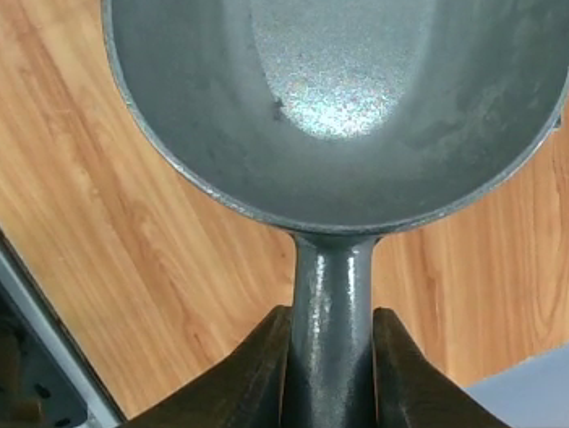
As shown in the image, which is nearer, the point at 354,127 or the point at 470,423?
the point at 470,423

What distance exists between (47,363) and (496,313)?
361 millimetres

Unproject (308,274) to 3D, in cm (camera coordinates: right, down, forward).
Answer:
(0.4, 1.1, 11.1)

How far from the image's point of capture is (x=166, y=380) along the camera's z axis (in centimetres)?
48.0

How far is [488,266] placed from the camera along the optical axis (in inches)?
19.98

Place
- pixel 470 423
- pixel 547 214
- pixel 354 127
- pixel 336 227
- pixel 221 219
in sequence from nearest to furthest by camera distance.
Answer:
pixel 470 423 → pixel 336 227 → pixel 354 127 → pixel 221 219 → pixel 547 214

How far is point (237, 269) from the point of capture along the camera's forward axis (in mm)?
445

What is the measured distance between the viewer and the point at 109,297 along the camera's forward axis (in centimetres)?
43.0

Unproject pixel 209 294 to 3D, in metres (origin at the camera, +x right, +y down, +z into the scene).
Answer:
(-0.051, 0.057, 0.449)

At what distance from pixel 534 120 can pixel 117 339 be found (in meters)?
0.39

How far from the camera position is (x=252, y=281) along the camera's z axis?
453 millimetres

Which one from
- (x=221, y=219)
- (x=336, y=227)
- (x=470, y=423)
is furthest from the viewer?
(x=221, y=219)

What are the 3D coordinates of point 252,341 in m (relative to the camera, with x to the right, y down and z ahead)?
(-0.006, 0.024, 0.118)

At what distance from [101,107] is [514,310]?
383 millimetres

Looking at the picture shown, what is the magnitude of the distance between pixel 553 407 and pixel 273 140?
0.57 m

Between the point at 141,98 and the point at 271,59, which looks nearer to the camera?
the point at 141,98

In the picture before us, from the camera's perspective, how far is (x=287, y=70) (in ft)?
0.45

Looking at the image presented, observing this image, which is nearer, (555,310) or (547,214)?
(547,214)

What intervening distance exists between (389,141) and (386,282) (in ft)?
1.20

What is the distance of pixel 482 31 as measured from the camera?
13.1 centimetres

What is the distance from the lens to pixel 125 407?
1.581 feet

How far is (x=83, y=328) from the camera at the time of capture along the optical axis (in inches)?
17.19

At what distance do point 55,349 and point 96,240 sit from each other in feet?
0.29
